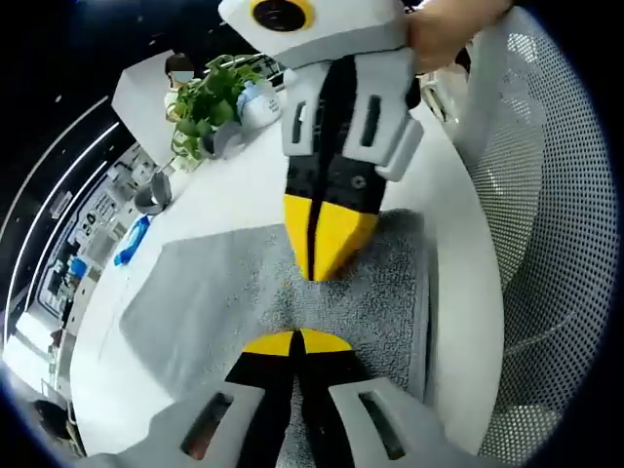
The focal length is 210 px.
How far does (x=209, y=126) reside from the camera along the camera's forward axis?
19.46 inches

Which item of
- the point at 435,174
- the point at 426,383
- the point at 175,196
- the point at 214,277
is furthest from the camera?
the point at 175,196

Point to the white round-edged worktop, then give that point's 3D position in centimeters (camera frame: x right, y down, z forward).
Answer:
(243,166), at (-12.3, -14.3, 38.7)

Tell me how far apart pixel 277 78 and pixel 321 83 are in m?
1.90

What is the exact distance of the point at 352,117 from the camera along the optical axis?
9.1 centimetres

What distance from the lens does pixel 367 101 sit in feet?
0.25

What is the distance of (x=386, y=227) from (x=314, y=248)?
0.06m

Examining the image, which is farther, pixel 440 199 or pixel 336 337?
pixel 440 199

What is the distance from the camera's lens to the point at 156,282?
0.810 feet

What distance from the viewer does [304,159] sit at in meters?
0.11

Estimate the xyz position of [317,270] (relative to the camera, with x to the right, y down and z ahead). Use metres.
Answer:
(0.007, 0.018, 0.113)

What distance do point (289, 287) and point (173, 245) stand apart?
10.07 inches

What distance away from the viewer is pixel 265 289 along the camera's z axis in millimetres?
154

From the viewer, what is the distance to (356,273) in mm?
132

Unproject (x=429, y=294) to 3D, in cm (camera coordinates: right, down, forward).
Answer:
(7.6, 3.5, 10.5)

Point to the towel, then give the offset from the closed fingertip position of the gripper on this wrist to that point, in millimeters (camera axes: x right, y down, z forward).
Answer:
(214,302), offset (-79, 9, 45)

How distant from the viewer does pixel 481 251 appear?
0.333ft

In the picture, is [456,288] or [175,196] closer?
[456,288]

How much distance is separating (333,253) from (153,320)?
9.96 inches
